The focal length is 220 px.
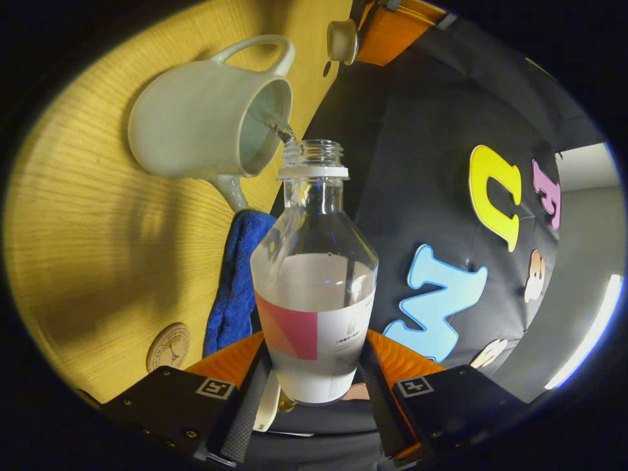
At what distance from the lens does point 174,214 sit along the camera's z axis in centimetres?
15.0

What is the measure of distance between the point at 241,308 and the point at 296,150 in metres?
0.341

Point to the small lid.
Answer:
[341, 41]

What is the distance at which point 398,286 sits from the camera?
465 mm

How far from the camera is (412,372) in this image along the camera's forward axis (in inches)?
2.85

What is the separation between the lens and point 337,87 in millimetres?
470

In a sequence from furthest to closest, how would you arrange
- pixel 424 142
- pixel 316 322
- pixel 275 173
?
pixel 424 142, pixel 275 173, pixel 316 322

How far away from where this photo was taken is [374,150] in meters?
0.477

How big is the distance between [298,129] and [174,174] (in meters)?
0.403

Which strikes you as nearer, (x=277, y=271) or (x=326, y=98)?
(x=277, y=271)

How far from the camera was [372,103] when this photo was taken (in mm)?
447

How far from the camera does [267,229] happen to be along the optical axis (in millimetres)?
350

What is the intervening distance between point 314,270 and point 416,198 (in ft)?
1.576

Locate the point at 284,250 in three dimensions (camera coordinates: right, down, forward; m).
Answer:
(-0.012, 0.007, 0.082)

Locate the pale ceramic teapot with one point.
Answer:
(201, 124)

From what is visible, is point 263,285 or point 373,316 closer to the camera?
point 263,285

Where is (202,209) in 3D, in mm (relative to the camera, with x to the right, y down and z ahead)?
(-117, -31, 196)

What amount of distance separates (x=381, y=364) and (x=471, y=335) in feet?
2.337

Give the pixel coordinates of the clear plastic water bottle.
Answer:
[314,281]

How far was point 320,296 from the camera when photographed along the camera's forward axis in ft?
0.248
